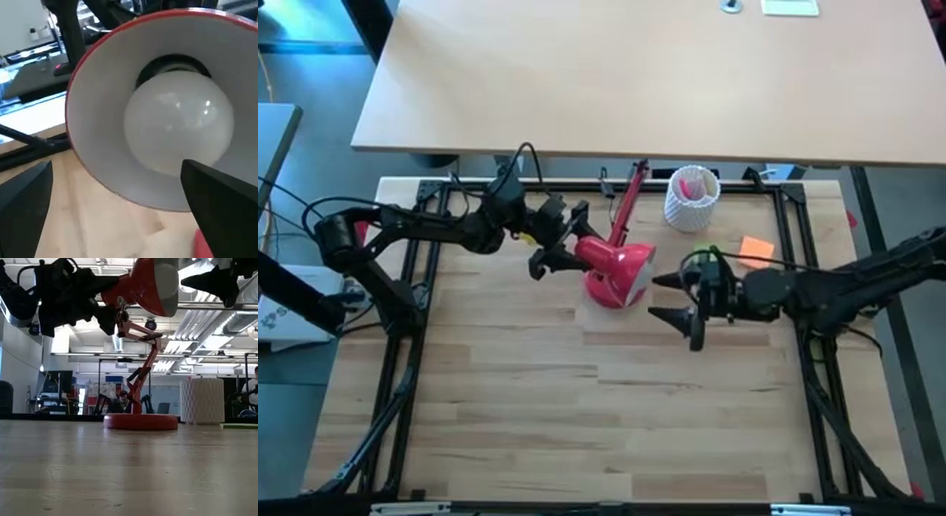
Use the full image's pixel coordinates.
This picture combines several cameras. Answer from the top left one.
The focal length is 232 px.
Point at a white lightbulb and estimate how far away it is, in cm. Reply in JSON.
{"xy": [178, 125], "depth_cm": 12.2}
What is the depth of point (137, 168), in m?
0.164
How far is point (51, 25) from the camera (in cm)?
240.8
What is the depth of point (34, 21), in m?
2.397
